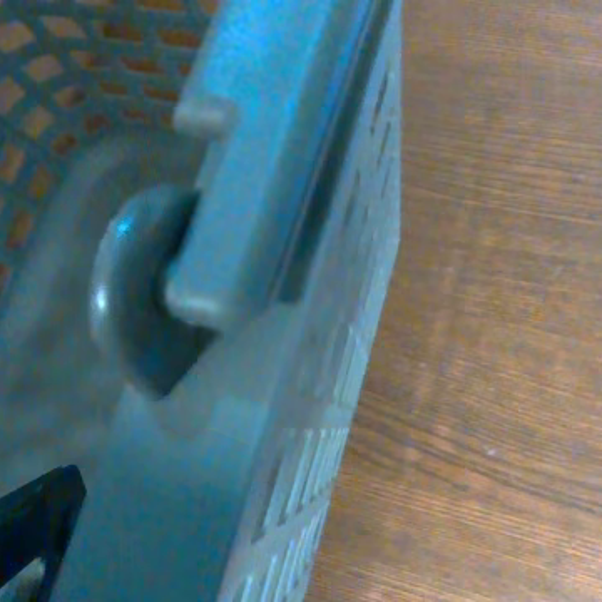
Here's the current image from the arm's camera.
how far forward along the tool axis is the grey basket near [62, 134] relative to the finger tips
11.6in
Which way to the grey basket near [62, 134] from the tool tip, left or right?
left
